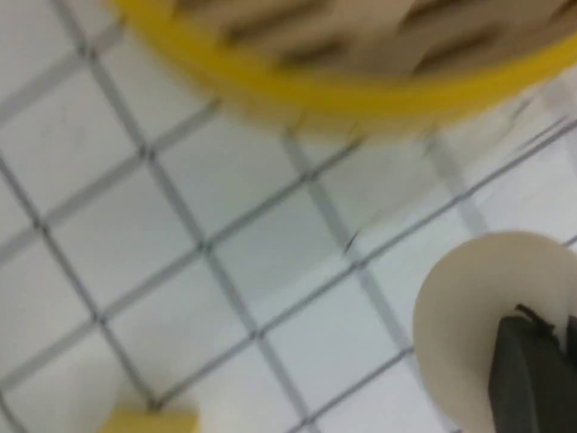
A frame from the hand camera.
larger camera distance the cream bun at x=481, y=288 or pixel x=389, y=138 - Pixel x=389, y=138
depth to pixel x=210, y=113 - 23 cm
Euclidean distance pixel x=210, y=113 to the cream bun at x=481, y=288 - 14 cm
Euclidean distance pixel x=125, y=308 to pixel x=247, y=245 - 6 cm
pixel x=383, y=273 range from camera - 23 cm
estimated depth of pixel x=125, y=308 - 23 cm
